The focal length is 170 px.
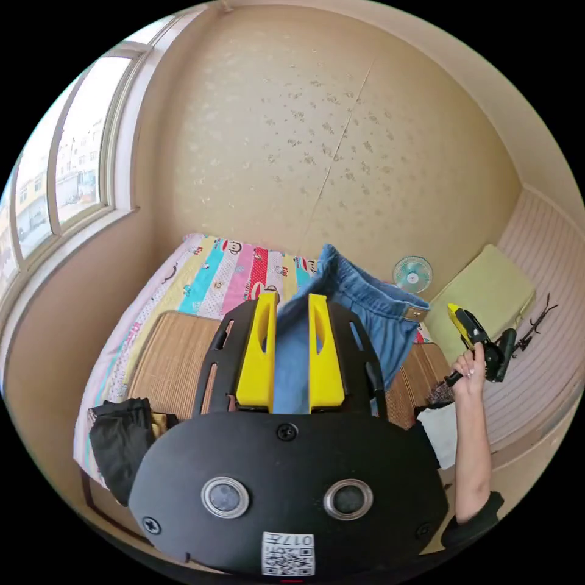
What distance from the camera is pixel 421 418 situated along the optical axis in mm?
551
